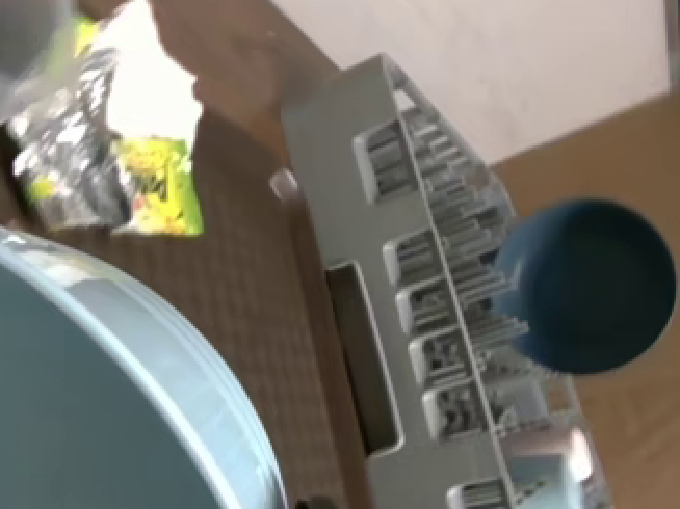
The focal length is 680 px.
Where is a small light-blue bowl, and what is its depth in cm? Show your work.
Location: (583, 260)
Edges: (542, 210), (629, 359)
Apparent size = sqrt((629 - 542)^2 + (359 - 210)^2) = 173 px
Actual size ≈ 19.6 cm
Depth = focal length * actual size / apparent size = 680 * 19.6 / 173 = 77.0 cm
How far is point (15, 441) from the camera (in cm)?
12.6
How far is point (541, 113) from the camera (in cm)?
100.5
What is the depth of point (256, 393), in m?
0.41
